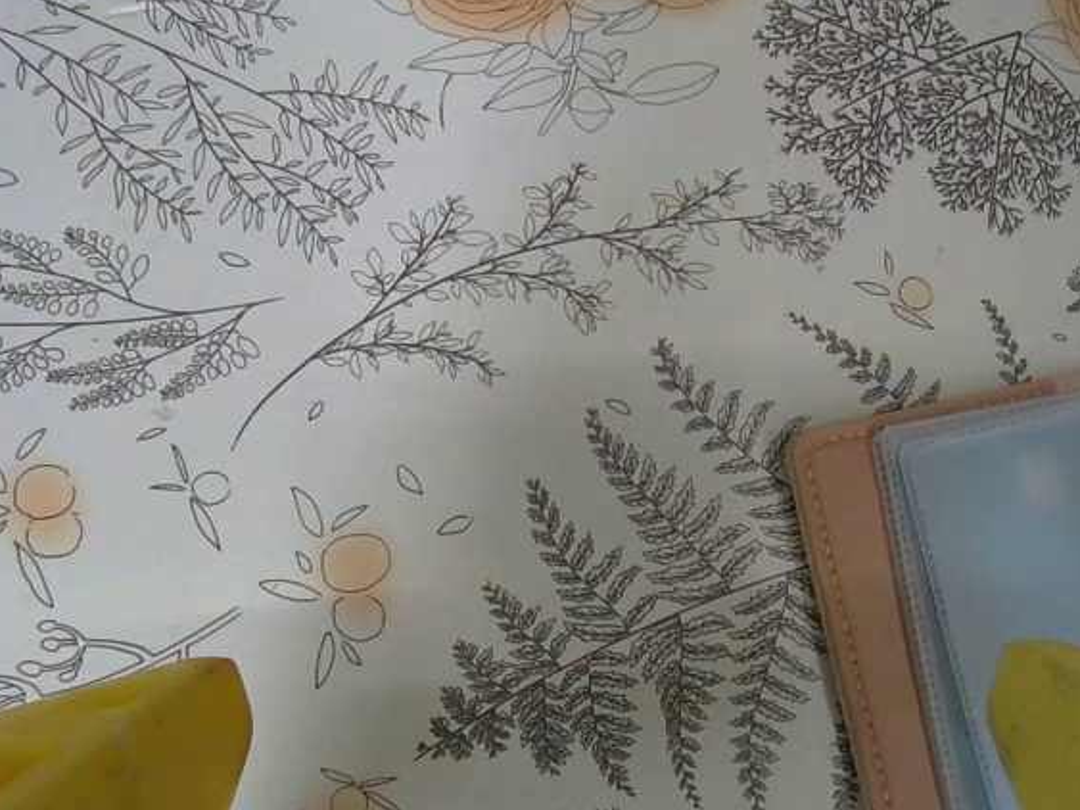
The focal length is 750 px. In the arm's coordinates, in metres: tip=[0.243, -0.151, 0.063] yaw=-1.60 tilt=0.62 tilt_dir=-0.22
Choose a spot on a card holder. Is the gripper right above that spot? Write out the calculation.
Card holder: at (1046, 517)
Spot straight below the gripper: (581, 635)
Error right in the image ≈ 0.094 m
Error up in the image ≈ 0.021 m
Image right, in the arm's axes = (cos(yaw), sin(yaw)) = (cos(-1.60), sin(-1.60)) = (-0.029, -1.000)
Image up, in the arm's axes = (-sin(yaw), cos(yaw)) = (1.000, -0.029)
Move = error right × image right + error up × image up = 0.094 × (-0.029, -1.000) + 0.021 × (1.000, -0.029) = (0.018, -0.095) m
Goal = tip + move = (0.243, -0.151) + (0.018, -0.095) = (0.261, -0.246) m
Distance to move = √(0.018² + (-0.095)²) = 0.097 m
Lined up (within 0.02 m)? 0.097 ≥ 0.02, so no
